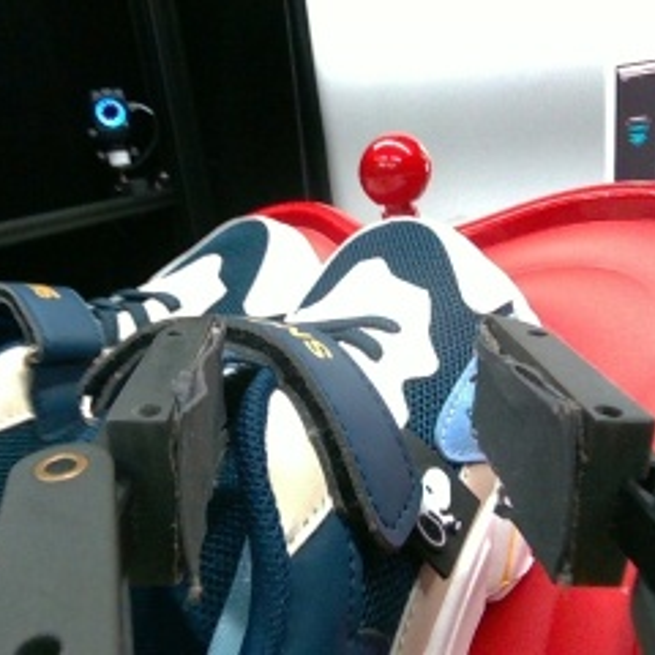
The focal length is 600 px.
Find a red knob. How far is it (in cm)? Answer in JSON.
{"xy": [394, 159], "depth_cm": 25.2}
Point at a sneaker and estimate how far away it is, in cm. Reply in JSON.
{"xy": [25, 353], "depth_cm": 18.2}
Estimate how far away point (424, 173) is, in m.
0.253
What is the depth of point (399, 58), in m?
1.514
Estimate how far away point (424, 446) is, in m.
0.133
